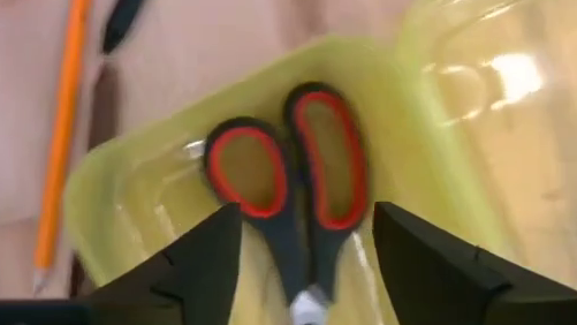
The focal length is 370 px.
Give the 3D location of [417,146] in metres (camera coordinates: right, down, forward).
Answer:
(0.064, -0.008, 0.187)

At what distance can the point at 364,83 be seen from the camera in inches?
7.24

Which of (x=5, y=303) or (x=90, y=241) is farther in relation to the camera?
(x=90, y=241)

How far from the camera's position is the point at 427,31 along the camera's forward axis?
0.186 m

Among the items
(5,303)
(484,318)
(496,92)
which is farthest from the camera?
(496,92)

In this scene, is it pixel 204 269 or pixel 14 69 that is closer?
pixel 204 269

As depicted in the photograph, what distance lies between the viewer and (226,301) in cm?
8.6

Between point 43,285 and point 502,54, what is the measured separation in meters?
0.252

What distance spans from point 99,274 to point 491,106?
8.16 inches

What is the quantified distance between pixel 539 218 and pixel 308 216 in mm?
123

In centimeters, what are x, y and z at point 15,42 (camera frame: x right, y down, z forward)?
(-12.5, -5.5, 16.8)

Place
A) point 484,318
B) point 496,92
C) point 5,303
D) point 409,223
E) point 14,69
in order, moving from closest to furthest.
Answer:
point 5,303 → point 484,318 → point 409,223 → point 14,69 → point 496,92

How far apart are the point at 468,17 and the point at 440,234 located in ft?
0.481

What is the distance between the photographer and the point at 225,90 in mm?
179

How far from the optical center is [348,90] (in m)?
0.183

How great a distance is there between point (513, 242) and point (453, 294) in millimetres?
155

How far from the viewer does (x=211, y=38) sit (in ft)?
0.579

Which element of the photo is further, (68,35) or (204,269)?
(68,35)

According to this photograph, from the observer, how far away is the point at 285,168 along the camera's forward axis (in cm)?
17.1

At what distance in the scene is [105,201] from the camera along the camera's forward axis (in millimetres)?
176

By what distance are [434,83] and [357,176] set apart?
0.202 ft

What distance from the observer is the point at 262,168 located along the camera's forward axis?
0.579 feet

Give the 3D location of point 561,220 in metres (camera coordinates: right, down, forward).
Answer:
(0.143, 0.030, 0.197)
